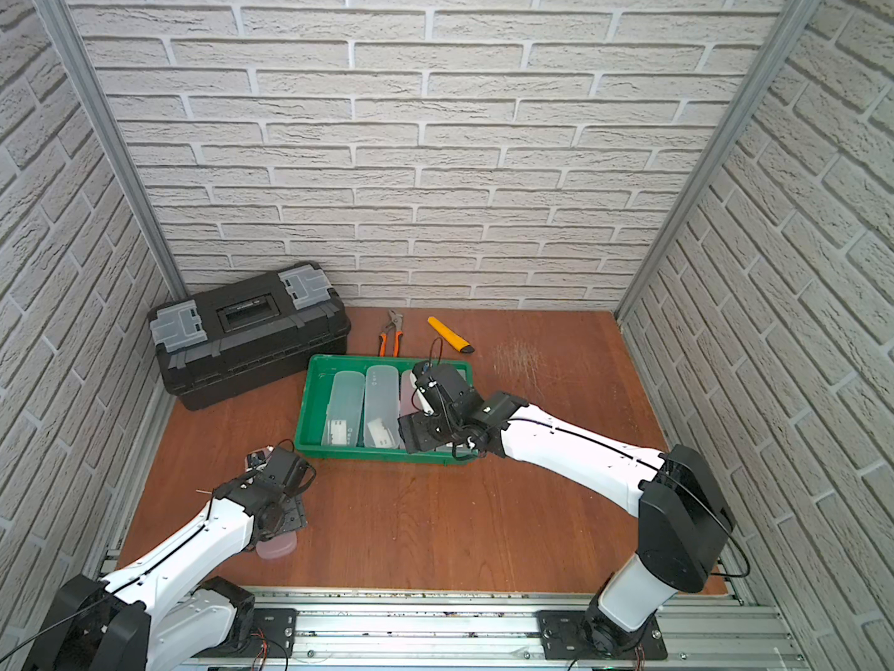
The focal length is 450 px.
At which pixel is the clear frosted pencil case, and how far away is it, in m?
(341, 427), 0.980 m
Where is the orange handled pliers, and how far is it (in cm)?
(397, 319), 120.5 cm
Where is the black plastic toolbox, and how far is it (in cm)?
(207, 344), 92.8 cm
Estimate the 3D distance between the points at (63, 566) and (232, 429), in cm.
37.1
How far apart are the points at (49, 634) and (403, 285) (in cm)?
97.7
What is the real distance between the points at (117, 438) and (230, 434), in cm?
23.0
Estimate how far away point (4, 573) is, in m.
0.669
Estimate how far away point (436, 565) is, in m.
0.832
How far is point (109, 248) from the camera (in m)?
0.917
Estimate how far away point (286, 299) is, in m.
1.009
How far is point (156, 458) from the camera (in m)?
0.961
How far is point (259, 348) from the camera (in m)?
0.947
